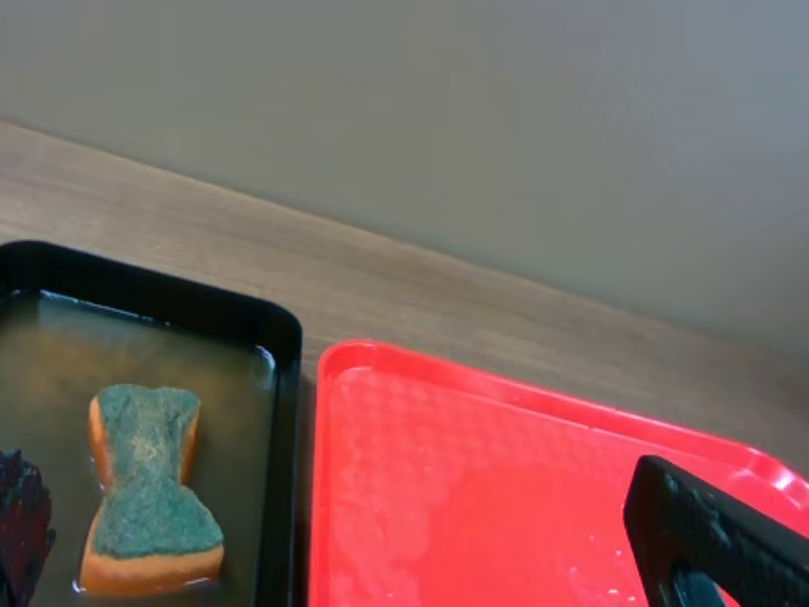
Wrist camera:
Please tell me the depth of the red tray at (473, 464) as seen from the camera.

37.1 centimeters.

What's the left-right separation from the fingertips to the red tray?

Right 8.7 centimeters.

